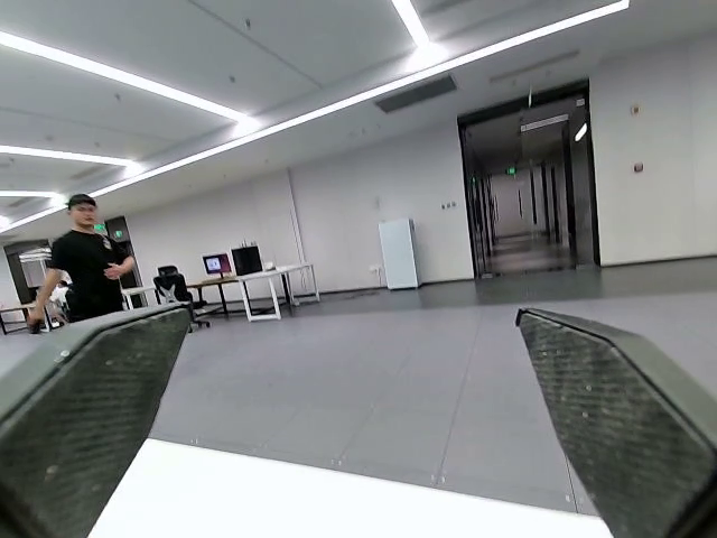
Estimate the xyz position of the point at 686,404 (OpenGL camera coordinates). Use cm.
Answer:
(5.1, -1.7, -5.2)

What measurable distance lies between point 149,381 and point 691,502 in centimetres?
10.0

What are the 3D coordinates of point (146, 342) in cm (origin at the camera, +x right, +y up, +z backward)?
(-4.7, -1.2, -7.7)

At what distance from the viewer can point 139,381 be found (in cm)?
7.4

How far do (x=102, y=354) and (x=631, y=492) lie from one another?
0.324ft

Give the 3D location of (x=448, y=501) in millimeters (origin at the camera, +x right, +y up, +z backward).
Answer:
(99, -229, -370)

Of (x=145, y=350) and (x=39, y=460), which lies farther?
(x=145, y=350)

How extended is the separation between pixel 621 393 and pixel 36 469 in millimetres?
97

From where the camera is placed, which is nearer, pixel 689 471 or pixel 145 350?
pixel 689 471

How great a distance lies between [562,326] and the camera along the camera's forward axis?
0.078 m

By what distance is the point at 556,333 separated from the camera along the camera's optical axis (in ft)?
0.264

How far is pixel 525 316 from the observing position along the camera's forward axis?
0.094m

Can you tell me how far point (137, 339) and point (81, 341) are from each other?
0.042 ft

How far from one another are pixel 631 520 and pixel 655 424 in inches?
0.77

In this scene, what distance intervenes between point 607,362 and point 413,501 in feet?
1.263

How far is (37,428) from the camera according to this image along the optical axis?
5.0cm

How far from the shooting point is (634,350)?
0.063 m

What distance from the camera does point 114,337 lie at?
0.067 meters

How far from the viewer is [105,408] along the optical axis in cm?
6.4

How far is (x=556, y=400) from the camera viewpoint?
0.081 m

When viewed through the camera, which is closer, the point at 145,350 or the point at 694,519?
the point at 694,519
